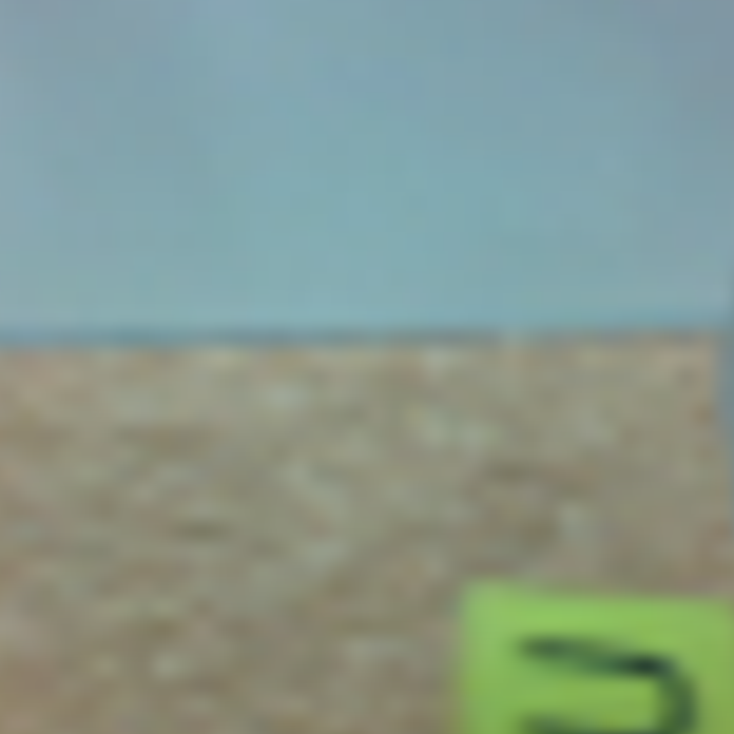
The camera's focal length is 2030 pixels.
Tell me the distance from the viewpoint to point (x=395, y=395). About 36.9 cm from the camera.
need distance point (x=395, y=492) to point (x=144, y=685) Just about 5.8 cm.
Find the depth of point (x=685, y=86). Somewhere near 35.0 cm.
From the camera, how far is point (x=395, y=492)? Close to 35.4 cm.
